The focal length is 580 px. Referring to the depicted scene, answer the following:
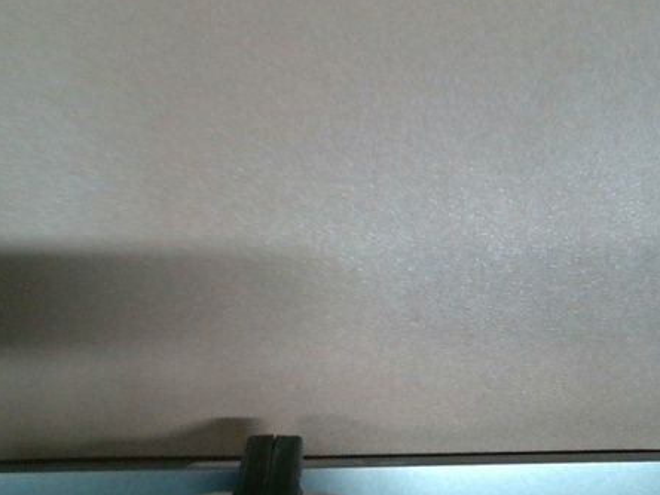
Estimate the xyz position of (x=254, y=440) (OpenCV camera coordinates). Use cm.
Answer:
(-2.1, 5.3, 15.6)

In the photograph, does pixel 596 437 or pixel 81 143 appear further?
pixel 596 437

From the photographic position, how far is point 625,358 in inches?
7.60

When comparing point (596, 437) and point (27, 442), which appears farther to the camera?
point (596, 437)

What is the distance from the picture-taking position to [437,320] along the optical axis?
184 mm

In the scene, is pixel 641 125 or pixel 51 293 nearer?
pixel 51 293

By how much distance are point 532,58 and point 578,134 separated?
2.9cm

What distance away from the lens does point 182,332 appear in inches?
6.79

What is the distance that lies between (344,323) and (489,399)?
0.054 meters

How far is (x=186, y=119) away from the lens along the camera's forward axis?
0.569 feet

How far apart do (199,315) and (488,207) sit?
0.097m

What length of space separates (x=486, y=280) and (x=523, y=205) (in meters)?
0.027

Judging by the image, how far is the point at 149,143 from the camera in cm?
17.2

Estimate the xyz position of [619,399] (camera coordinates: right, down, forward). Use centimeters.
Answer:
(9.6, 5.0, 19.2)

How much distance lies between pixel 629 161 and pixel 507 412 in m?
0.092

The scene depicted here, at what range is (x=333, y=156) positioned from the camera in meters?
0.180

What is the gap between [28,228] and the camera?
16.7 cm

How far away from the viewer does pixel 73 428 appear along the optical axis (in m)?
0.168

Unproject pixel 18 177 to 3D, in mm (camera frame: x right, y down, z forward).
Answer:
(-92, -21, 166)

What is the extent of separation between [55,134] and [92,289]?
0.155 ft

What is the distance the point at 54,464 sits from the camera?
0.535 feet
